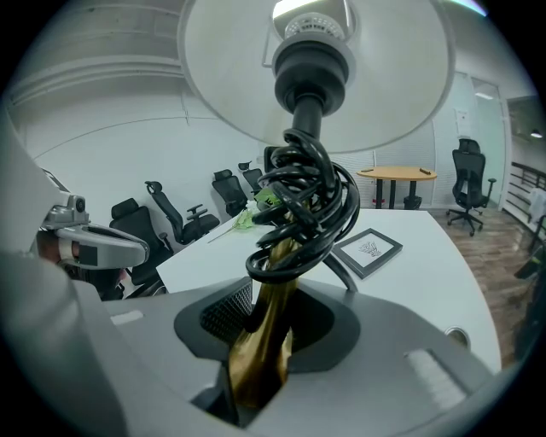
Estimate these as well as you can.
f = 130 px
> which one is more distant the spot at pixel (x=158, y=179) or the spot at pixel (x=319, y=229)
The spot at pixel (x=158, y=179) lies farther out.
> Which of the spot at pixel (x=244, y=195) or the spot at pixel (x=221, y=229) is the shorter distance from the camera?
The spot at pixel (x=221, y=229), I think.
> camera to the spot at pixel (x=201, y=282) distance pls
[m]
0.29 m, roughly.
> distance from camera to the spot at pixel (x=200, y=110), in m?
Close to 1.69 m.
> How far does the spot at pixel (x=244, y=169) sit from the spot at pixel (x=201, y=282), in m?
2.50 m or so.
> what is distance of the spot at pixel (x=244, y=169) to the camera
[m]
I'd say 2.50 m.
